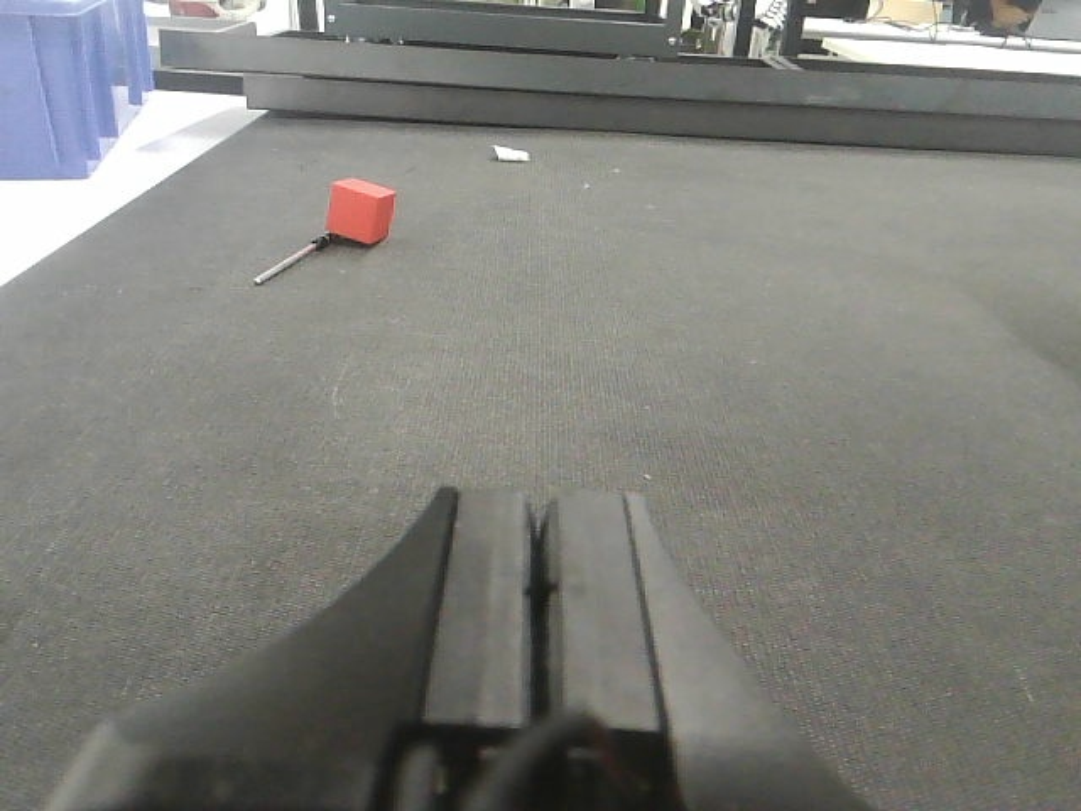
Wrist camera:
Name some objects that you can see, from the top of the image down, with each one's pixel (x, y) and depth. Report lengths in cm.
blue plastic bin: [75, 73]; 74.7 cm
red cube: [358, 210]; 58.5 cm

